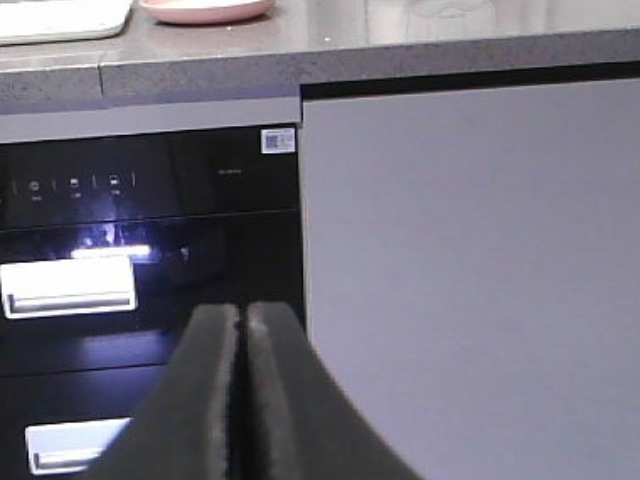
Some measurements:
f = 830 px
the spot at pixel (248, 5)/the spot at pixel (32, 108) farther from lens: the spot at pixel (248, 5)
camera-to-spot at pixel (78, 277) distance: 102 cm
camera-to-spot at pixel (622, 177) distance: 104 cm
